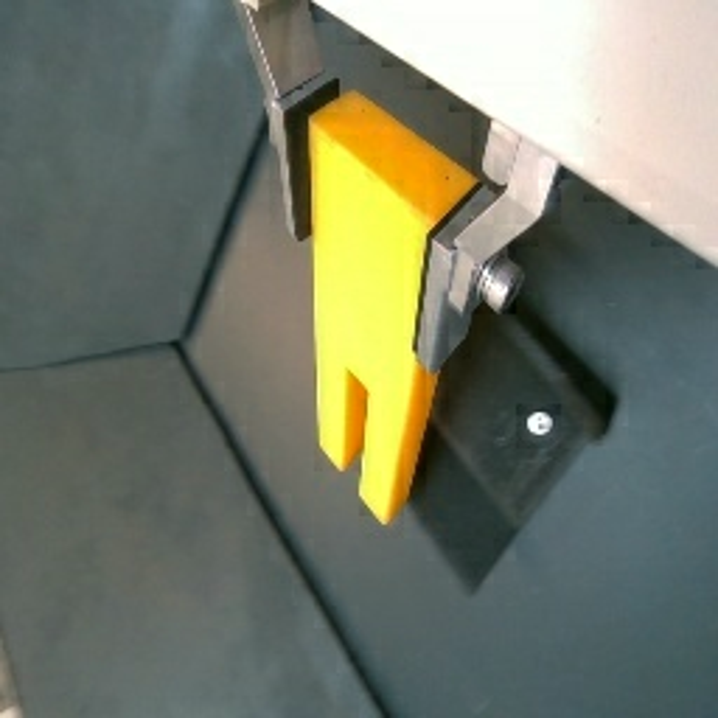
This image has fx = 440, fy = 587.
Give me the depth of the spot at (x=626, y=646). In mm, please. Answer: 230 millimeters
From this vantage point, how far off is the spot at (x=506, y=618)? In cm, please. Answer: 26.5 centimeters
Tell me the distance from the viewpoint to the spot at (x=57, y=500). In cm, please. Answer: 37.4 centimeters
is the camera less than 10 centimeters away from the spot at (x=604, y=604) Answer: No
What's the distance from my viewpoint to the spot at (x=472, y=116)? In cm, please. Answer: 26.1 centimeters
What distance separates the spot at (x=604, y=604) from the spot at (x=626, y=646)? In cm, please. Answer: 1.8 centimeters
